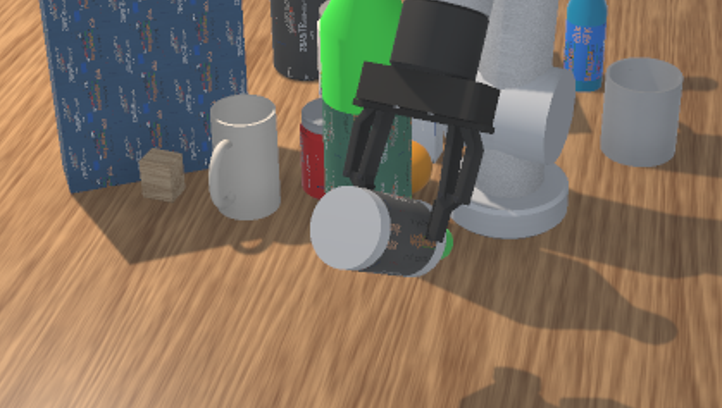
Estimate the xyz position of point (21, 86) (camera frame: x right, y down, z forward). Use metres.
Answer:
(-0.410, -0.142, 1.758)

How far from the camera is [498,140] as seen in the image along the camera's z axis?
142.4 centimetres

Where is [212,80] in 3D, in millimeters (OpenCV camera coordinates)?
(-157, -132, 1536)

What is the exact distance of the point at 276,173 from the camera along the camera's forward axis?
4.929ft

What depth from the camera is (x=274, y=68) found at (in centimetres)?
177.6

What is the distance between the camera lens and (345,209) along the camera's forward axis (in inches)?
45.86

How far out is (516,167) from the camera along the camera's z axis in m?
1.451

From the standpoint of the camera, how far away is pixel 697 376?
1287 mm

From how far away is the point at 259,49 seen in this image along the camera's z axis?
1.833m

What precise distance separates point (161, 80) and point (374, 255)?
0.458 metres

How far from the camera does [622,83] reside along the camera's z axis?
5.287 feet

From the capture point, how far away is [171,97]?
5.024 ft

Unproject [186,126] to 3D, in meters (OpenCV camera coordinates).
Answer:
(-0.186, -0.083, 1.556)
